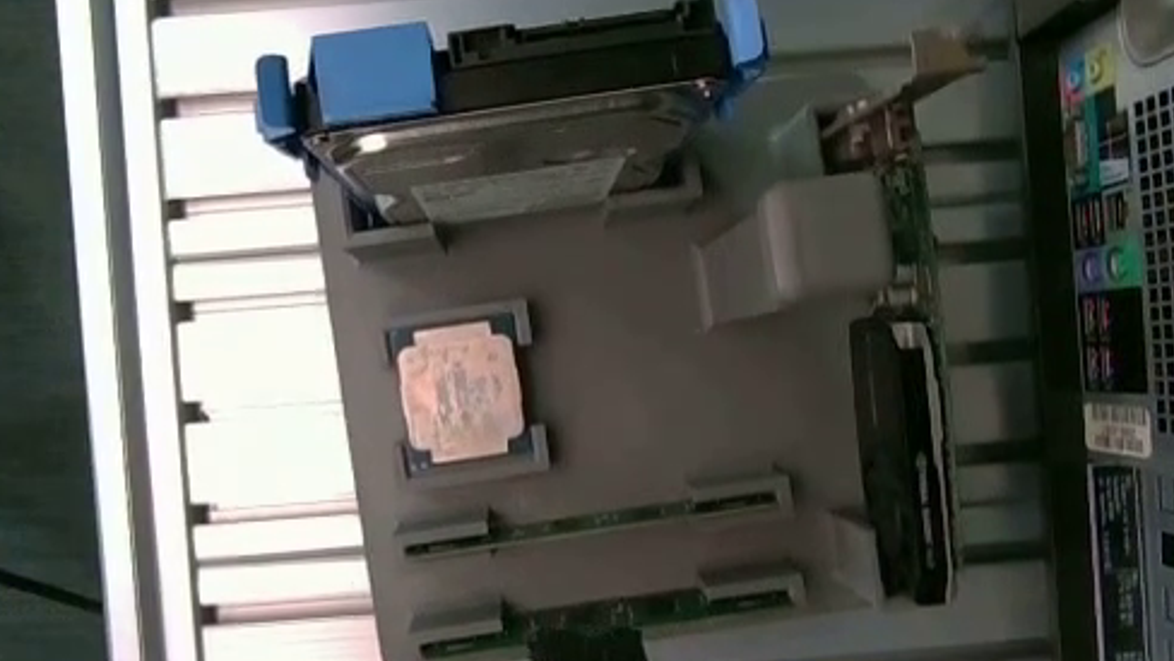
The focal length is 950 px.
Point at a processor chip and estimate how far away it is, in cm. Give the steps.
Pixel: (458, 376)
Edges: (451, 324), (470, 460)
Apparent size = sqrt((470 - 451)^2 + (460 - 324)^2) = 137 px
Actual size: about 5.0 cm
Distance from the camera = focal length * actual size / apparent size = 950 * 5.0 / 137 = 34.7 cm
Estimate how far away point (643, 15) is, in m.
0.22
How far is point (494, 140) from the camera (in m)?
0.23
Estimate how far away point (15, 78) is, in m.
1.18
